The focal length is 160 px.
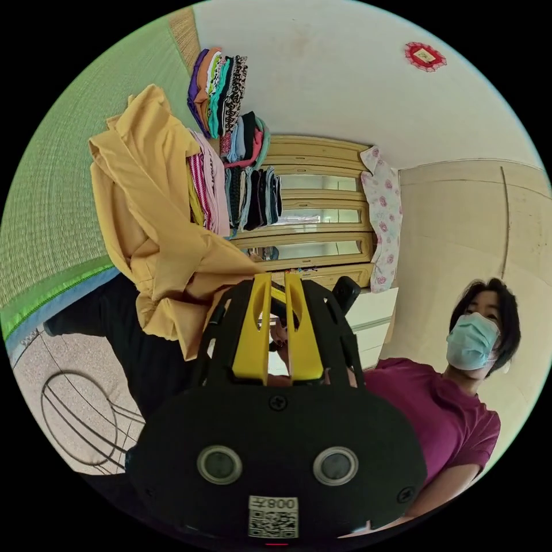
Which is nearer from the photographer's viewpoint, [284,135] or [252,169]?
[252,169]

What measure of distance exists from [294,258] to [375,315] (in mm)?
1596

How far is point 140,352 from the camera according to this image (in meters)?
0.21

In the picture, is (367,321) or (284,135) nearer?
(284,135)

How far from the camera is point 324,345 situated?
72 mm

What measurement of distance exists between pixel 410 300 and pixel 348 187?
235.9 cm

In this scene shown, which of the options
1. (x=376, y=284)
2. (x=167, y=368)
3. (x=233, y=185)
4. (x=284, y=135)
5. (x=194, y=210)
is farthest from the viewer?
(x=376, y=284)

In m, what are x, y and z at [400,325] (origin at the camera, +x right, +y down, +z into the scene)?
(2.542, 0.927, 2.679)

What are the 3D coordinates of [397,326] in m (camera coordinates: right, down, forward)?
(2.534, 0.958, 2.761)

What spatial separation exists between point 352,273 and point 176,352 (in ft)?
7.05

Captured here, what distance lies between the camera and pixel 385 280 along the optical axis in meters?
2.03

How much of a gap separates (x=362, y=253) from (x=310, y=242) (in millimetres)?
766

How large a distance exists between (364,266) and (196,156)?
2190 mm

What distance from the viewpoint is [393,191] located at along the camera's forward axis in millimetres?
1704

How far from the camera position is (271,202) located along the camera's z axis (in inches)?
47.49

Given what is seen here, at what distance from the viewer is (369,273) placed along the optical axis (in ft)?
6.80

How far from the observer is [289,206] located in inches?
67.96

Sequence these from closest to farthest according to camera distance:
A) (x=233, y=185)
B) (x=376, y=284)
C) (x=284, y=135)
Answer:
(x=233, y=185) < (x=284, y=135) < (x=376, y=284)

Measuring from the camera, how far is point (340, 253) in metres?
2.01

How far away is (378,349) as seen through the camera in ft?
8.25

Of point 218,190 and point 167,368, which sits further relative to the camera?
point 218,190

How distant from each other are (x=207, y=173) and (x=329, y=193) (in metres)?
1.66

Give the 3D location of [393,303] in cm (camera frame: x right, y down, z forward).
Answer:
(187.4, 36.4, 218.9)
